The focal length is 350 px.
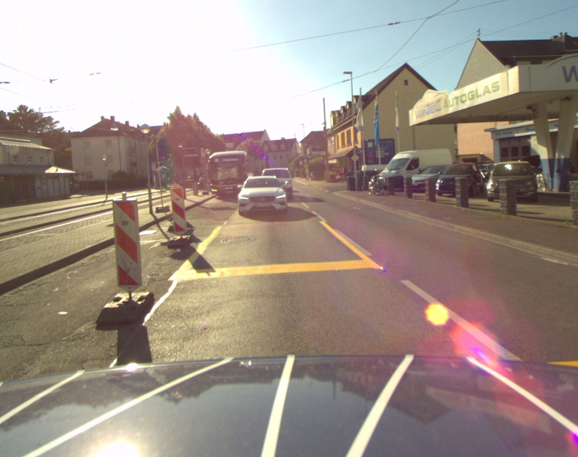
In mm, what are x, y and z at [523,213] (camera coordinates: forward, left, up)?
(10907, -7366, 510)

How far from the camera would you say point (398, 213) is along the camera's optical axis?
499 inches

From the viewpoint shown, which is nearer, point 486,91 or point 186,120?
point 486,91

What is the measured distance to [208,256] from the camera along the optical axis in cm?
731

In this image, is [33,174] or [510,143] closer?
[510,143]

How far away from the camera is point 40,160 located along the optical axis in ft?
124

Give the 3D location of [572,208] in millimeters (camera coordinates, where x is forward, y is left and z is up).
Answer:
(7310, -5962, 440)

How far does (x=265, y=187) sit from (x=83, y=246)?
8613 millimetres

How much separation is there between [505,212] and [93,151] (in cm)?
7258

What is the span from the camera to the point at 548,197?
559 inches

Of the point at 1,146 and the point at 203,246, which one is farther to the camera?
the point at 1,146

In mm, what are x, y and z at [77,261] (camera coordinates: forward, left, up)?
(7305, 4289, -612)

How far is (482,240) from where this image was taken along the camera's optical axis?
777 cm

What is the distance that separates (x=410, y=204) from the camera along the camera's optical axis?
49.4ft

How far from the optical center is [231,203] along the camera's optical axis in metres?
20.0

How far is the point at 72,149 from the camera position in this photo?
250ft

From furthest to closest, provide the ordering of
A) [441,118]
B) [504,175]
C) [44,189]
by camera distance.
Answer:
[44,189] → [441,118] → [504,175]

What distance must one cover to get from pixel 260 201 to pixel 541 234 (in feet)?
27.4

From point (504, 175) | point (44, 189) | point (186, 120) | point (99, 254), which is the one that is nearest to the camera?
point (99, 254)

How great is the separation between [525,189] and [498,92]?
145 inches

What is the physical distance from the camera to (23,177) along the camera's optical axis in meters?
33.9

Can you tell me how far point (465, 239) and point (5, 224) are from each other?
1864 cm

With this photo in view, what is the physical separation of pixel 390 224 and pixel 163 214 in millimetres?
9330
